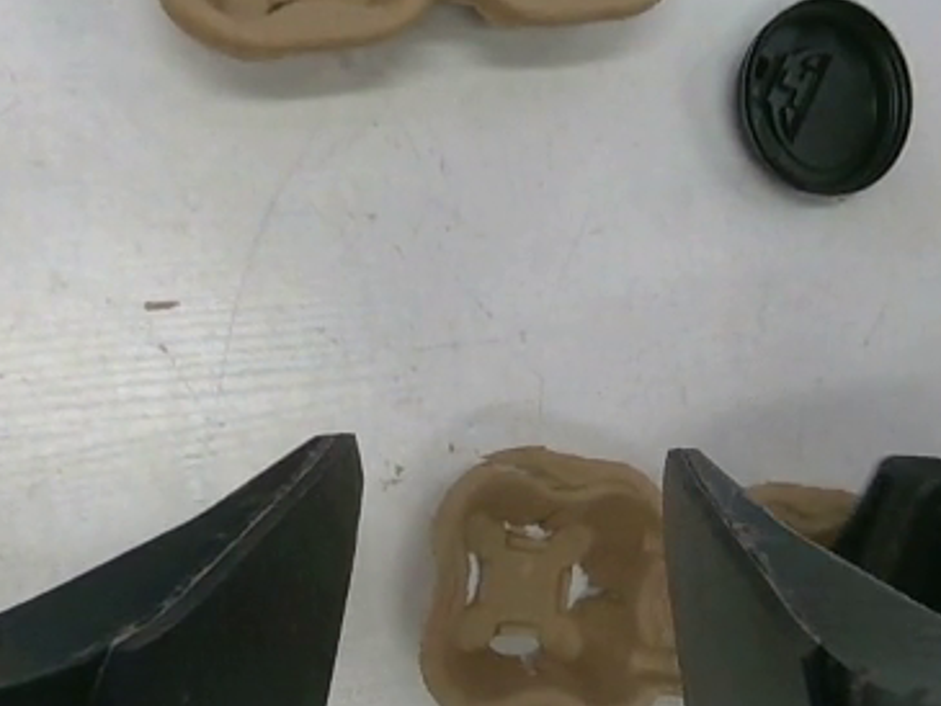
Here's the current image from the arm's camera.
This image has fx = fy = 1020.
* **fingertip-to-black lid located at x=823, y=91 distance (centimeters):** 38.8
